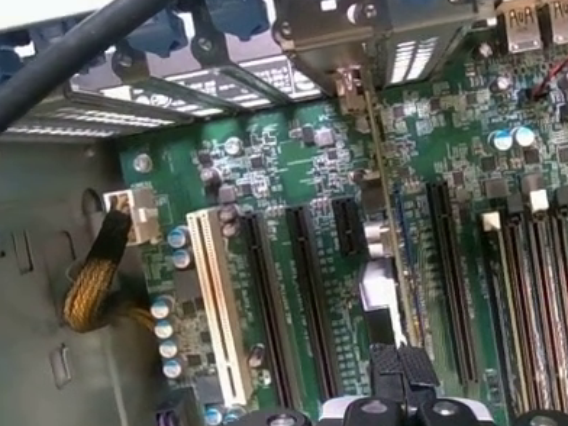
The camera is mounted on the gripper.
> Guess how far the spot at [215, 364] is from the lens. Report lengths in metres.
About 0.263 m.
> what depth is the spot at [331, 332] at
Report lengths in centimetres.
25.3 cm, roughly.
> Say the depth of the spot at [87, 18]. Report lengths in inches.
Depth: 4.1 in.
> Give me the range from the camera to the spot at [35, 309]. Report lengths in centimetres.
It's about 20.1 cm away.
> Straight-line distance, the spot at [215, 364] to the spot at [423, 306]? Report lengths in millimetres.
Roughly 97 mm.
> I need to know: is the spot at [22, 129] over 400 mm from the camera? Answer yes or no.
no
